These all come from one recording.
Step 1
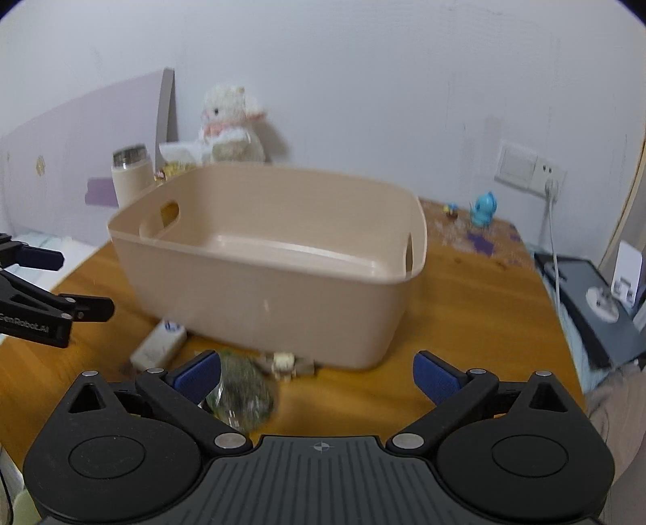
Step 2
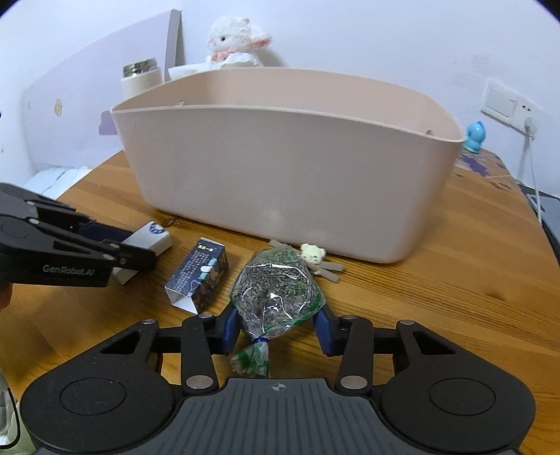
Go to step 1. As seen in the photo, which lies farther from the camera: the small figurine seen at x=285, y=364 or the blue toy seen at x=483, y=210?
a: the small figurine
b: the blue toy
b

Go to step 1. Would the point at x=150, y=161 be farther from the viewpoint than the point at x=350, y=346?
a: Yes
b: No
a

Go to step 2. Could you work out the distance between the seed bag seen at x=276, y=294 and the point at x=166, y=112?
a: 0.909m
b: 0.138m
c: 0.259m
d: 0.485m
b

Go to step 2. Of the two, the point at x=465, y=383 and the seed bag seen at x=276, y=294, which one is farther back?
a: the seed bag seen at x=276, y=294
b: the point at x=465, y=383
a

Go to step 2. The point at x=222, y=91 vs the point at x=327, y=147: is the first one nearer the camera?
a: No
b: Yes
a

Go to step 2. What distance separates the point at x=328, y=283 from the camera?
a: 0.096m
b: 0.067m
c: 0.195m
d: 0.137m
c

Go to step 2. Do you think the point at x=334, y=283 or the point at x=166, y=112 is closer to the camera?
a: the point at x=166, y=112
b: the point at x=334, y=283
a

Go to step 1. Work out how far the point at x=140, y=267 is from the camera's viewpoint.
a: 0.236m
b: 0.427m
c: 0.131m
a

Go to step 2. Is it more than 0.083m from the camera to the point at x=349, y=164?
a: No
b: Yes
b

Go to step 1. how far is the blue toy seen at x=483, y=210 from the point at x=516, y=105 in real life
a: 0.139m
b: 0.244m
b

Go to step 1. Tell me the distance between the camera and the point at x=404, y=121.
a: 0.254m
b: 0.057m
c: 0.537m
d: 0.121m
c

